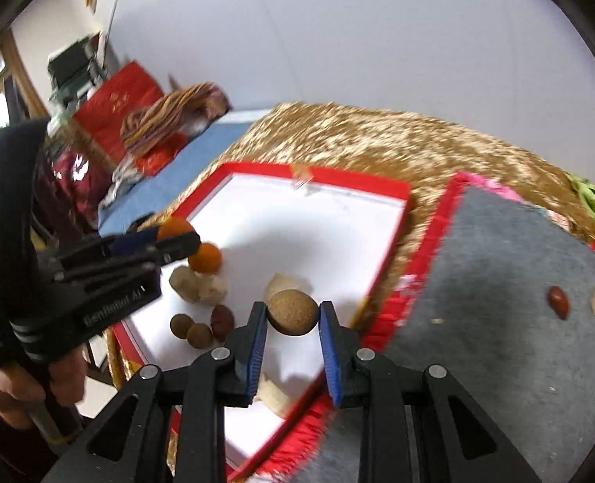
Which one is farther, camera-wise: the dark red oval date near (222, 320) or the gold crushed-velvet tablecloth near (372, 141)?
The gold crushed-velvet tablecloth.
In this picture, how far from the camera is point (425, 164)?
22.9 centimeters.
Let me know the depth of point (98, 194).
63.2 centimeters.
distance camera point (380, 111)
32.8 centimeters.
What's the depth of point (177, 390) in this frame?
5.8 centimeters.
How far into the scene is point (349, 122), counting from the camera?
32.4 centimeters.
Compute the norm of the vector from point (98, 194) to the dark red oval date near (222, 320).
83.4 centimeters.
